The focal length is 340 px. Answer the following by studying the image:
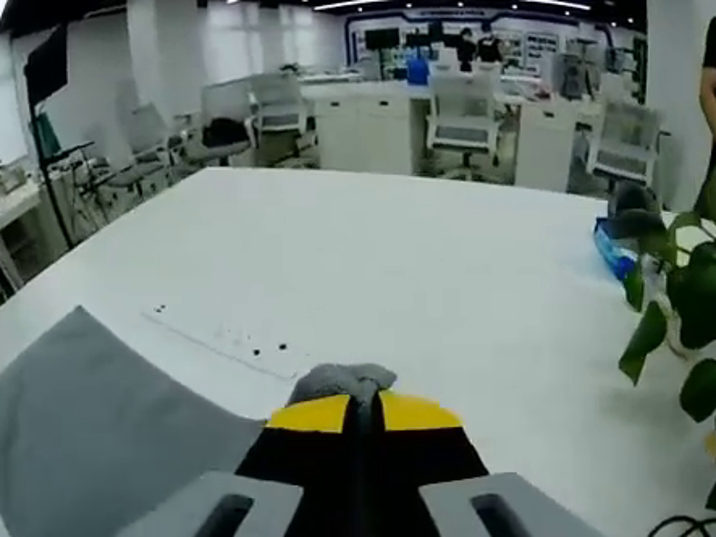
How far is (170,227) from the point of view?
71.5 cm

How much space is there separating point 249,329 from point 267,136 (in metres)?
2.90

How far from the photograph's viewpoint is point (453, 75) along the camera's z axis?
2050 millimetres

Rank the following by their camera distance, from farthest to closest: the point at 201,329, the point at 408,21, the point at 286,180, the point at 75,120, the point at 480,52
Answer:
the point at 408,21 → the point at 480,52 → the point at 75,120 → the point at 286,180 → the point at 201,329

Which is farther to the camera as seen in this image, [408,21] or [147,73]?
[408,21]

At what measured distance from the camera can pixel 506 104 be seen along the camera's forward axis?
1977 millimetres

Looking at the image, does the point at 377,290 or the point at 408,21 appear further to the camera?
the point at 408,21

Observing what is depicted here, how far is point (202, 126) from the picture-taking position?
247.7 centimetres

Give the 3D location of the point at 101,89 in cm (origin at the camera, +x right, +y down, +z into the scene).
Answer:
(-341.8, -228.9, 308.5)

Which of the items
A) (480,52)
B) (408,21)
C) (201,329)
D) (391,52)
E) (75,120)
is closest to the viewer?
(201,329)

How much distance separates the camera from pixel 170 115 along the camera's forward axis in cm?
347.3

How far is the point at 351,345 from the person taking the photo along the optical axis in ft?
1.33

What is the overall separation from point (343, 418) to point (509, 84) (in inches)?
123.30

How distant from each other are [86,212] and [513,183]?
3522mm

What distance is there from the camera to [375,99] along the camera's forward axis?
7.613ft

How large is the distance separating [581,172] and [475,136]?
0.98 metres

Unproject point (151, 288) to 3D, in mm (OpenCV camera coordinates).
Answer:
(-361, 41, 519)

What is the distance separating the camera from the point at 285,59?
17.647ft

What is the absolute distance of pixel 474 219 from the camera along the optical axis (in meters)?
0.64

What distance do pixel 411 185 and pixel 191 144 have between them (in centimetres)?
276.4

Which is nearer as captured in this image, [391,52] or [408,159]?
[408,159]

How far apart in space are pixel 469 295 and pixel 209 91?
2876mm

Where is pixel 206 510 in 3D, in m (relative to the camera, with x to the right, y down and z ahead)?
(-0.029, 0.049, 0.050)
